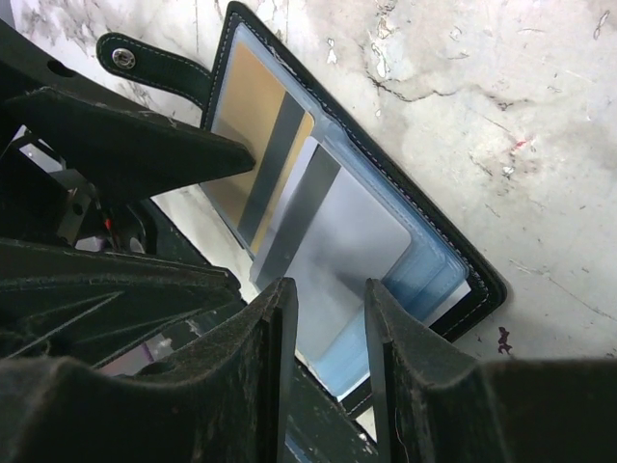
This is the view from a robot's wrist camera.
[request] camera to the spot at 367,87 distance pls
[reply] From the viewpoint of this photo, the spot at 367,87 is 13.9 cm away.
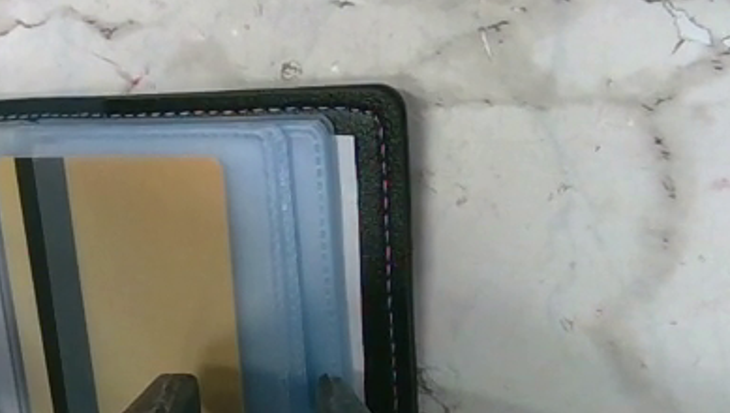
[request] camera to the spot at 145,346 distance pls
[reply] From the viewpoint of this photo, the spot at 145,346 is 16.0 cm away.
